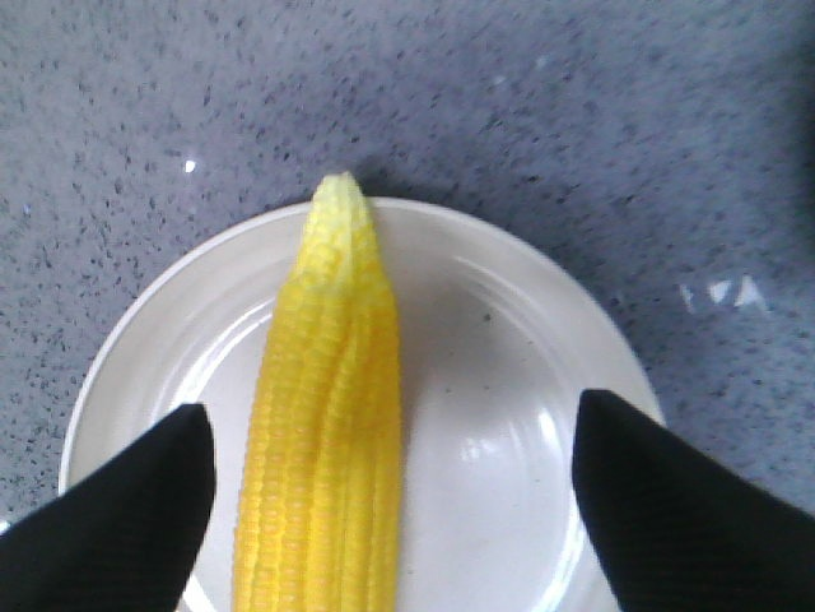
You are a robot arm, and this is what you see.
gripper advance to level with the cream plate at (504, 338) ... 9 cm
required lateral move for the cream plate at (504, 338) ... right
